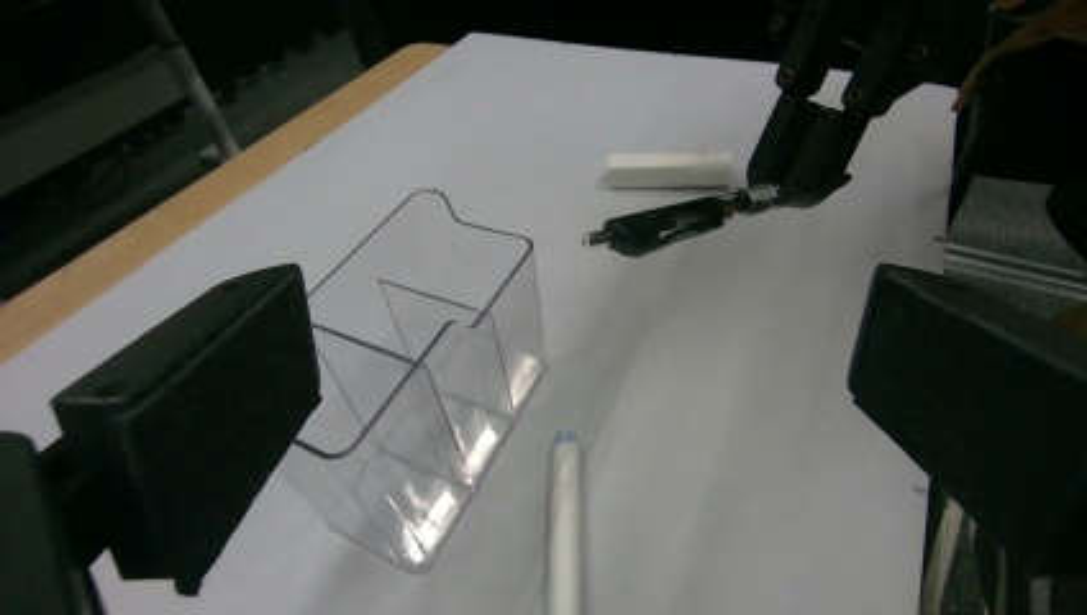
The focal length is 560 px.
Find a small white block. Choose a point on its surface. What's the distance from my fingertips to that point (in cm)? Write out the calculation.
Where the fingertips would meet: pixel (593, 317), depth: about 11.2 cm
Small white block: pixel (637, 170), depth: about 40.1 cm
Forward = object depth - fingertip depth = 40.1 - 11.2 = 28.9 cm
Right of the fingertips: about 5.7 cm
Down from the fingertips: about -10.1 cm
Distance = sqrt(forward^2 + right^2 + down^2) = sqrt(28.9^2 + 5.7^2 + (-10.1)^2) = 31.1 cm
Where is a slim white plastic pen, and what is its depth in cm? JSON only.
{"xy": [565, 552], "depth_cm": 22.8}
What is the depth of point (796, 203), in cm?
22.8
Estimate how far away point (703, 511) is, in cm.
24.5
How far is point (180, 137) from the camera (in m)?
1.980
